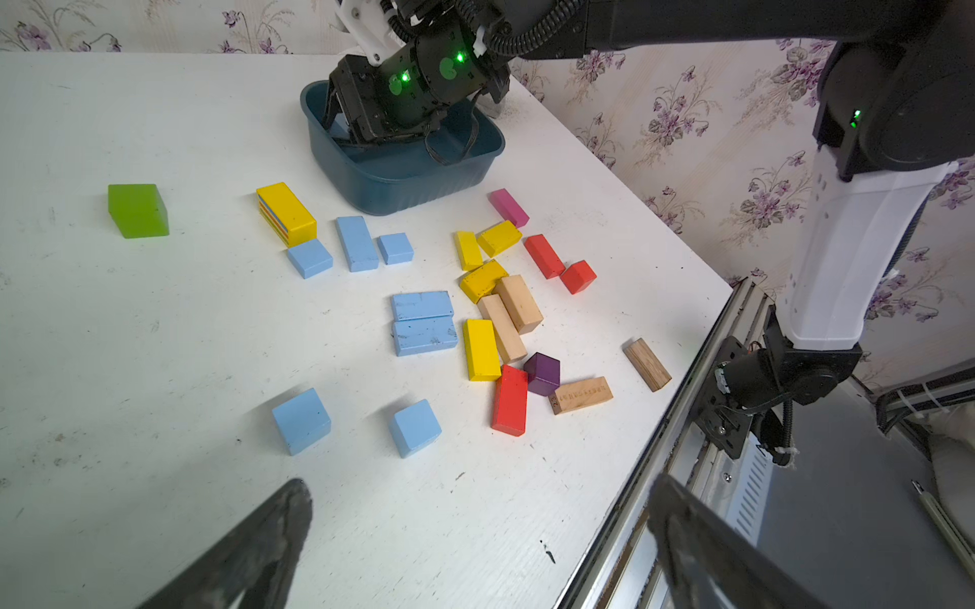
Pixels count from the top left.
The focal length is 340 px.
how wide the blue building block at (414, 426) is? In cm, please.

Around 3.6 centimetres

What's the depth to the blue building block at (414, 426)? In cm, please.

Around 27.3 centimetres

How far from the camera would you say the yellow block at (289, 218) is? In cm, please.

Around 33.0 centimetres

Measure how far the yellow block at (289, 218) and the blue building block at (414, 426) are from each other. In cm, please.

Around 22.0 centimetres

